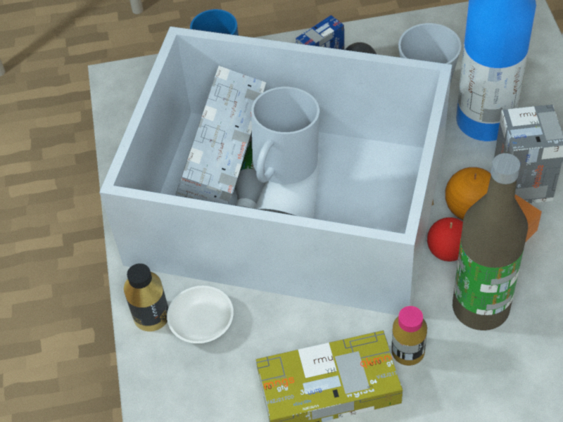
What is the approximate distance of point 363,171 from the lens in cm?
156.9

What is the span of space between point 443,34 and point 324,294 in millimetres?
450

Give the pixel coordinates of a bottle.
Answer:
(409, 336)

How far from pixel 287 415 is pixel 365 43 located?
624mm

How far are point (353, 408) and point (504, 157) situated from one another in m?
0.371

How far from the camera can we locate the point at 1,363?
2.159m

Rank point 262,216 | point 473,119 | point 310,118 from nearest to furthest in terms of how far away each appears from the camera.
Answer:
point 262,216 < point 310,118 < point 473,119

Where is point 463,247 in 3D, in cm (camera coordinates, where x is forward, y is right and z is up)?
(130.0, 21.9, -4.4)

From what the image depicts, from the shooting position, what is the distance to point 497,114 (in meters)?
1.545

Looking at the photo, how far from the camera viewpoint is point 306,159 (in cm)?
140.8

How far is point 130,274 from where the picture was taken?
136.4 centimetres

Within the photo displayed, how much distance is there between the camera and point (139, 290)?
4.490 feet

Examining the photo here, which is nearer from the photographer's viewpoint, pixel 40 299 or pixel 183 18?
pixel 40 299

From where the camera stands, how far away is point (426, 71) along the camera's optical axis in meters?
1.458

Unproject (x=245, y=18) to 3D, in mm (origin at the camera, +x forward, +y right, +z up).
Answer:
(2698, -91, 481)

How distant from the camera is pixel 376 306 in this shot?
1.422m

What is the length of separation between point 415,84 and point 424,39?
162 mm

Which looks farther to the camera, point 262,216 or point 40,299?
point 40,299
